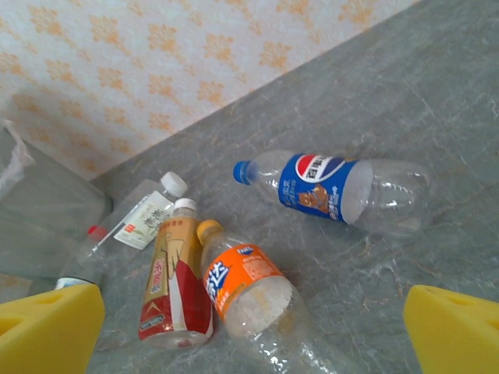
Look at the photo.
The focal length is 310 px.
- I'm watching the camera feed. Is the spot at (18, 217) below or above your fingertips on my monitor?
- The spot at (18, 217) appears above the fingertips in the image.
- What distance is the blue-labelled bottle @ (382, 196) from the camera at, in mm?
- Its depth is about 247mm.
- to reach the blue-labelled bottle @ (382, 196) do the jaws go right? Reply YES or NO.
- YES
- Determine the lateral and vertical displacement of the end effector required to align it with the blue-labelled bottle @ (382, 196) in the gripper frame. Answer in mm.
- Move the gripper 105mm to the right and 45mm down.
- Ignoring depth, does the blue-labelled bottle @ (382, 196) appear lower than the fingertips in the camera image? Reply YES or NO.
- NO.
